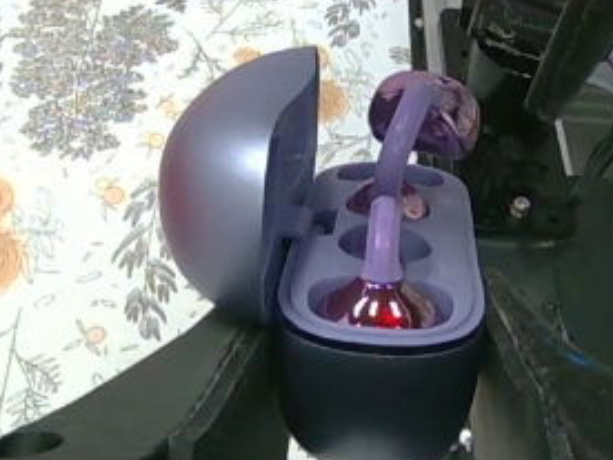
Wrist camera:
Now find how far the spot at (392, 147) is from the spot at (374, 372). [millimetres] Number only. 36
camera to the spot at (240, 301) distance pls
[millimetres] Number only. 109
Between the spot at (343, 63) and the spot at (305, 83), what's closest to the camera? spot at (305, 83)
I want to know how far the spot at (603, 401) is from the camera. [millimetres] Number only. 86
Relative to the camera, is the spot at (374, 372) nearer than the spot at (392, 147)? Yes.
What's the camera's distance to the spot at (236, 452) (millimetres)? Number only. 94
